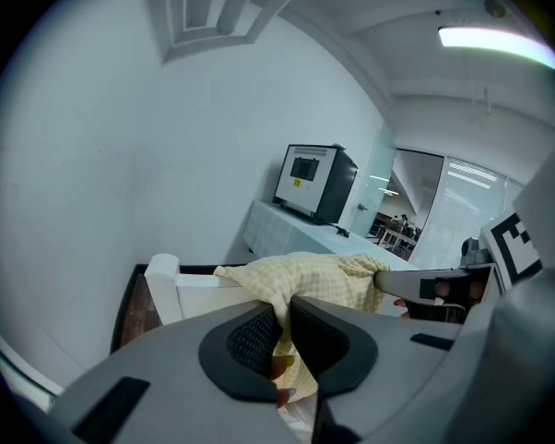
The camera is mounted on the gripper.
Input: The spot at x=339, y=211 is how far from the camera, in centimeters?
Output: approximately 99.9 centimeters
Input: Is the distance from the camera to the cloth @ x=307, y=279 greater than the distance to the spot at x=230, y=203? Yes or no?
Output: no
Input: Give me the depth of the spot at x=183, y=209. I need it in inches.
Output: approximately 36.8 inches
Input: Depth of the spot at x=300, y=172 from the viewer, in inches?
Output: approximately 35.5 inches
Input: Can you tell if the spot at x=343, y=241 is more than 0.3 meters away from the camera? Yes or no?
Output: yes
